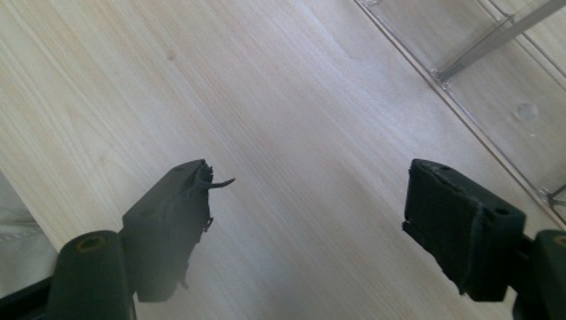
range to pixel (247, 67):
17.3 cm
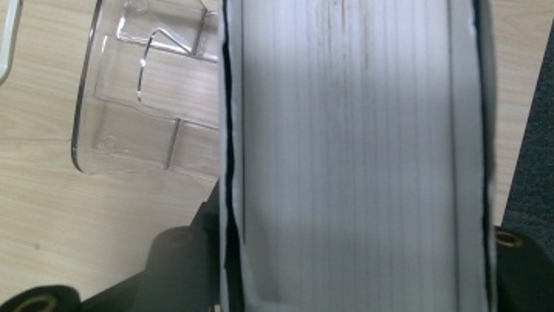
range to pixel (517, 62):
27.0 cm
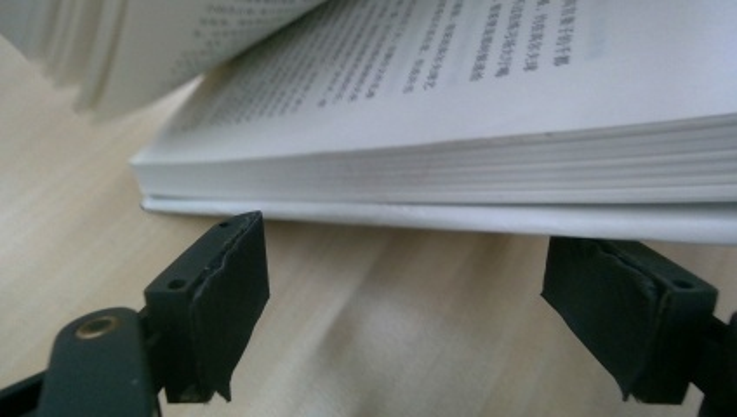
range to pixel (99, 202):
17.5 cm
